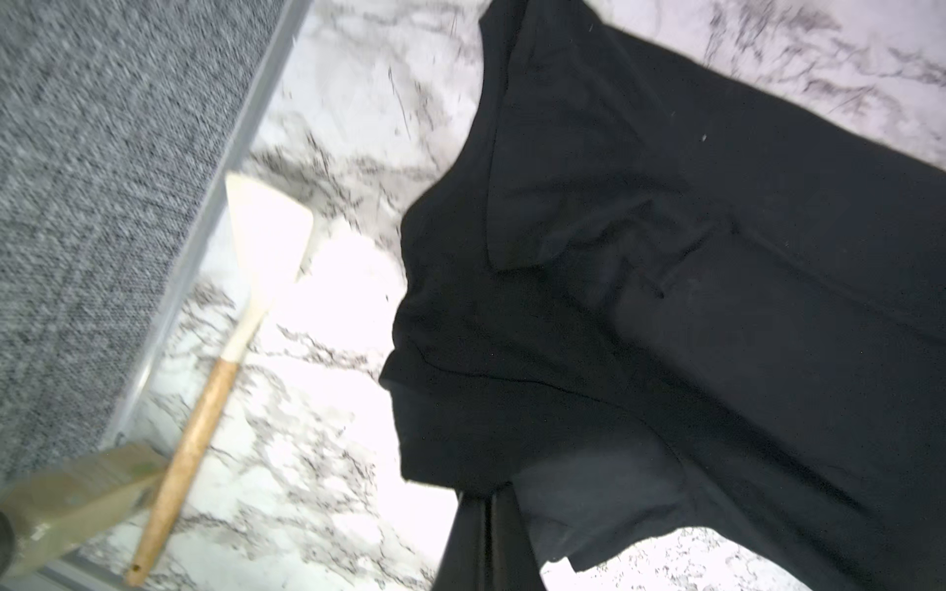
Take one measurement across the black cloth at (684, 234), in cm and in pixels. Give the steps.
True size ≈ 35.9 cm
Endpoints: (658, 534), (700, 67)
Size in the image = √((700 − 658)² + (534 − 67)²) = 469 px
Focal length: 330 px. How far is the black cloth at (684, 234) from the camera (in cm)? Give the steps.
Depth = focal length × true size / size in the image = 330 × 35.9 / 469 = 25.3 cm
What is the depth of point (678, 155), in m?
0.276
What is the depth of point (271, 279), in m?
0.269
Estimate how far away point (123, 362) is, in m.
0.320
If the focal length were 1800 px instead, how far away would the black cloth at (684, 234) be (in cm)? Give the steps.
Depth = focal length × true size / size in the image = 1800 × 35.9 / 469 = 137.8 cm
